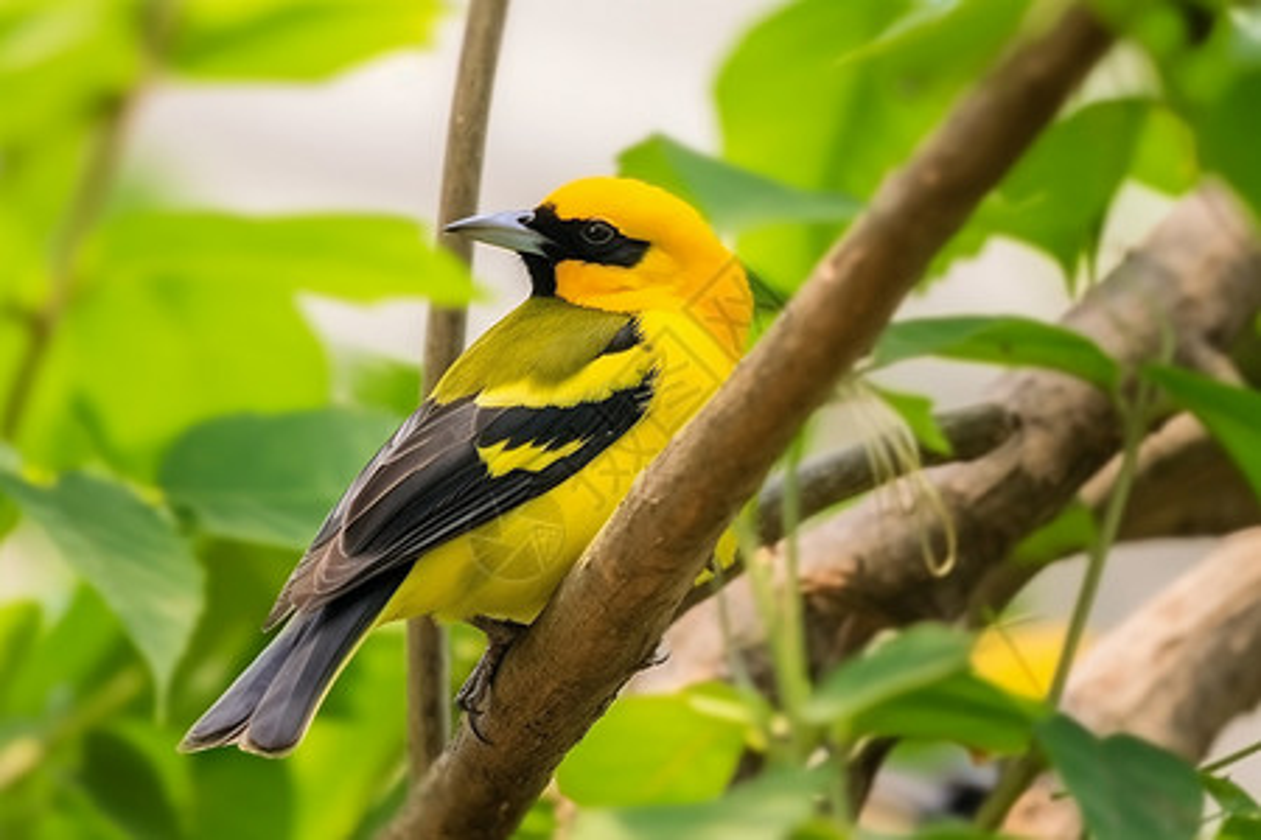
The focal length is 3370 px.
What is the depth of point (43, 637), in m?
0.95
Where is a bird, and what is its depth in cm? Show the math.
Pixel: (511, 446)
Edge pixels: (247, 749), (701, 217)
Span in pixels = sqrt((701 - 247)^2 + (749 - 217)^2) = 699 px
True span: about 18.0 cm
Distance from the camera = focal length * true span / span in pixels = 3370 * 18.0 / 699 = 86.8 cm
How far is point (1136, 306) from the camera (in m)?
0.97
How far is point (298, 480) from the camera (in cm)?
88.4
